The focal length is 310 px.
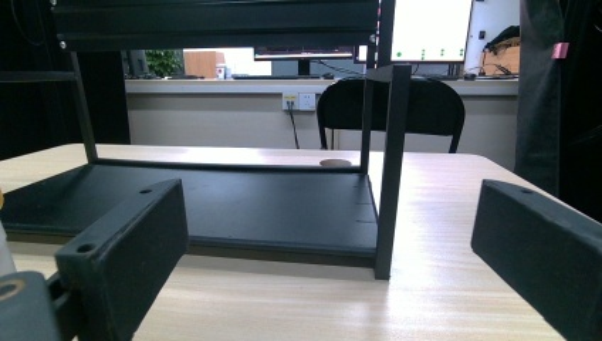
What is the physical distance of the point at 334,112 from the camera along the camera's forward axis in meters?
0.922

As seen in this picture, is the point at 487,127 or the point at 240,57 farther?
the point at 240,57

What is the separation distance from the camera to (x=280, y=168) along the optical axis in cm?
36.9

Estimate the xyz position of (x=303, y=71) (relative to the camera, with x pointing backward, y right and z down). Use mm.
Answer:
(-1967, 14, -625)

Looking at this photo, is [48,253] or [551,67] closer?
[48,253]

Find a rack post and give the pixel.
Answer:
[386,171]

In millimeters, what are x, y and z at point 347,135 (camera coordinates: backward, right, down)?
(-1410, 210, -156)

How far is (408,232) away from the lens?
10.94 inches

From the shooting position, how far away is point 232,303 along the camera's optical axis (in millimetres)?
188

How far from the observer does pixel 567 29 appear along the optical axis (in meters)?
1.086

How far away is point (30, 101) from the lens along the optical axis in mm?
1282

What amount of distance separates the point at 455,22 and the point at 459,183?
61.95 inches

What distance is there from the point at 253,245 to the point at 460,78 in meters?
1.581

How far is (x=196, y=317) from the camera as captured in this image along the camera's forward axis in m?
0.177

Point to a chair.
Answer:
(419,107)

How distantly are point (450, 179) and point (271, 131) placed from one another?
1285 millimetres

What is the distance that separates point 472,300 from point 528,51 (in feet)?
4.523

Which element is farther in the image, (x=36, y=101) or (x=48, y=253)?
(x=36, y=101)

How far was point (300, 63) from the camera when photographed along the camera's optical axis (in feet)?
6.393
